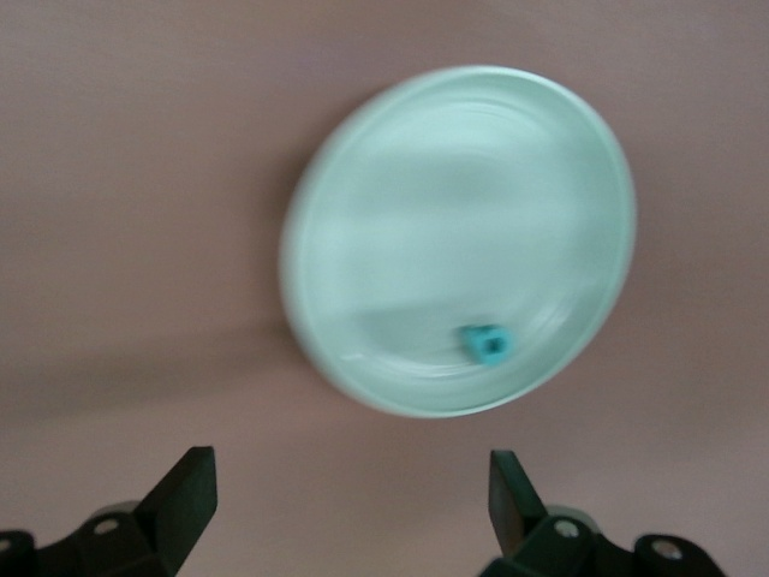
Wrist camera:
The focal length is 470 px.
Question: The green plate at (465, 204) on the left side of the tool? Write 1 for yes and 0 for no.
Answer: 0

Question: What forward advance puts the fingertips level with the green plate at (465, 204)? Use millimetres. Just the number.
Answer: 109

